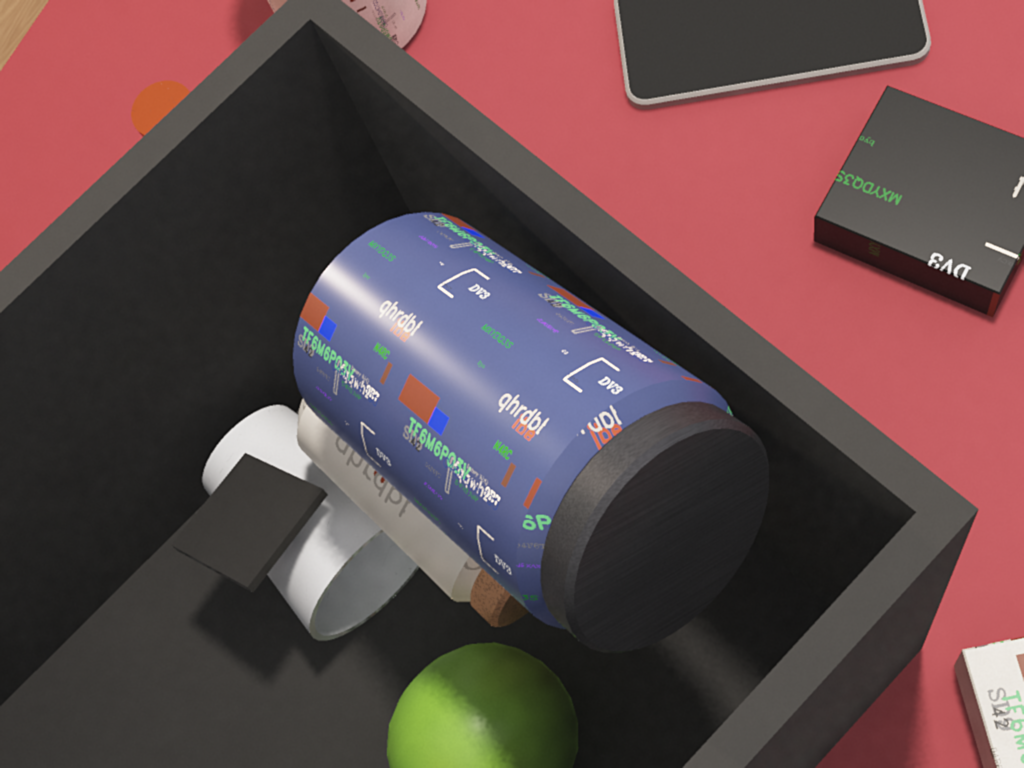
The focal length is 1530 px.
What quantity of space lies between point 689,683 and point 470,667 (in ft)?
0.356

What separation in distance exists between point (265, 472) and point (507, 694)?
14.1 centimetres

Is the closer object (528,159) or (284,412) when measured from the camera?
(528,159)

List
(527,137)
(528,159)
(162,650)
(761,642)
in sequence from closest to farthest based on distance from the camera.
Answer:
(528,159)
(761,642)
(162,650)
(527,137)

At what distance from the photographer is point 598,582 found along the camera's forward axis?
0.438 metres

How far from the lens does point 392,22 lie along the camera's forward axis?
77.6cm

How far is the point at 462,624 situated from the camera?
687 mm

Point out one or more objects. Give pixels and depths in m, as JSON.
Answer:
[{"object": "tile", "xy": [249, 521], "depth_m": 0.632}, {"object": "box", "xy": [931, 201], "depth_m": 0.693}]

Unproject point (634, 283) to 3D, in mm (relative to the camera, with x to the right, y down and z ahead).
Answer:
(40, -32, 494)

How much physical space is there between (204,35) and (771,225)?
32.7cm

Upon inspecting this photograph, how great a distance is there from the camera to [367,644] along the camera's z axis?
691mm

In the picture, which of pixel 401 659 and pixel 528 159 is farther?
pixel 401 659

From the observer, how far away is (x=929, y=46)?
743mm

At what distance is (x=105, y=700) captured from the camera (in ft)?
2.308

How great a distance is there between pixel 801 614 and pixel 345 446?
216 mm

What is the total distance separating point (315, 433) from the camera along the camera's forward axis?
0.601m

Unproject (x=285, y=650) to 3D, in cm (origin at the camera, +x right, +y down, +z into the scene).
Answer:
(-10.3, 12.1, 69.7)

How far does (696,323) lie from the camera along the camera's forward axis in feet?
1.589
